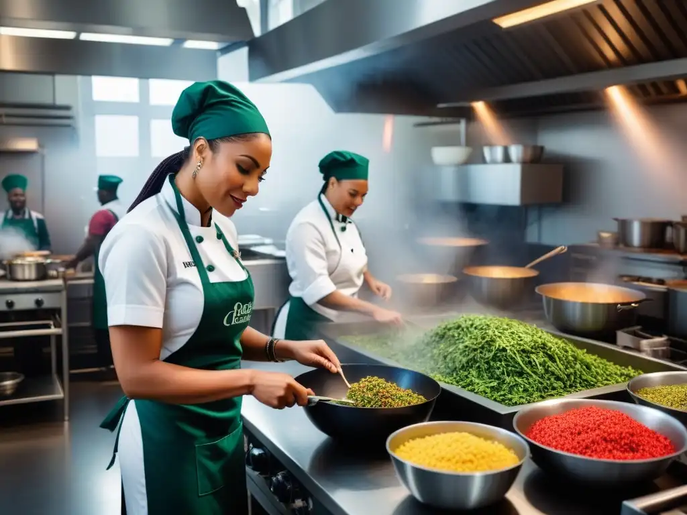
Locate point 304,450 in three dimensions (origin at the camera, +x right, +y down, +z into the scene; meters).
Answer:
(-0.09, 0.43, 1.46)

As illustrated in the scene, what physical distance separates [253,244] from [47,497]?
87.8 inches

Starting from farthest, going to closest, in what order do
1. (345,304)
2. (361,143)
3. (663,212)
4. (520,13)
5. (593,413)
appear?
(361,143) → (663,212) → (345,304) → (520,13) → (593,413)

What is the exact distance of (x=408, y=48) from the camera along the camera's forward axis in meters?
2.84

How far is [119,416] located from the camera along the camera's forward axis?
1593 mm

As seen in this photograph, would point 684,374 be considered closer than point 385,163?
Yes

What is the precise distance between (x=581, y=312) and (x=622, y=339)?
6.3 inches

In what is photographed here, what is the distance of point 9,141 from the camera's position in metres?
5.49

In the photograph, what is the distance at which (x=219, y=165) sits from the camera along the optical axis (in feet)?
4.47

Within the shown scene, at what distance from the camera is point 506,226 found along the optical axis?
465 centimetres

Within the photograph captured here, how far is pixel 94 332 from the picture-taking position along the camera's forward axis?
5340mm

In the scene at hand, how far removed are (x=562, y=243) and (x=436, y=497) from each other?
3644 millimetres

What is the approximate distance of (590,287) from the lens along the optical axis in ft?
8.75

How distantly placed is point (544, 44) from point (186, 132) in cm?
187

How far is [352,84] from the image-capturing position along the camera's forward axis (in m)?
3.70

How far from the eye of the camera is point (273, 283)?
442 centimetres

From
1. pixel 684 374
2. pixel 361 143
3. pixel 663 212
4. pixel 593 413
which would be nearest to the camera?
pixel 593 413

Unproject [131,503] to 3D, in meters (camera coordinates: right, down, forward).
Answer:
(-0.49, 0.56, 1.51)

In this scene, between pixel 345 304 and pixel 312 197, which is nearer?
pixel 345 304

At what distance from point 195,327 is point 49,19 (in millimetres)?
2109

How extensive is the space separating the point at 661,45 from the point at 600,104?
1.48 meters

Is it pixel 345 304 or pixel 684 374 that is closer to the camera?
pixel 684 374

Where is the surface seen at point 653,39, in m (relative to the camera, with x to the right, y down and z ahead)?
(1.18, -0.83, 2.49)
